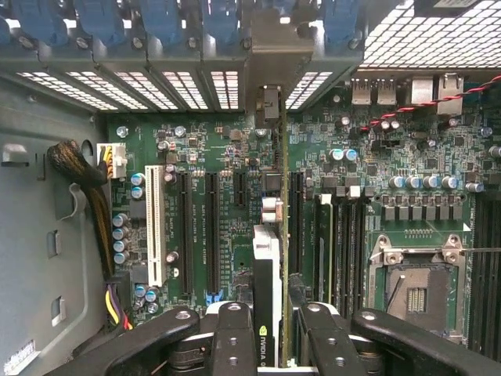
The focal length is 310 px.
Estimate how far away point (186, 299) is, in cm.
23.1
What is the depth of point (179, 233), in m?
0.227
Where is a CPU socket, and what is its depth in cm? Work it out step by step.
Location: (415, 294)
Opposite edges: (368, 283), (464, 288)
Apparent size = sqrt((464 - 368)^2 + (288 - 283)^2) = 96 px
Physical size: about 7.6 cm
Distance from the camera = focal length * physical size / apparent size = 310 * 7.6 / 96 = 24.5 cm
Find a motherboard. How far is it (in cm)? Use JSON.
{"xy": [227, 149], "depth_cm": 22.5}
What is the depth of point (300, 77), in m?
0.137
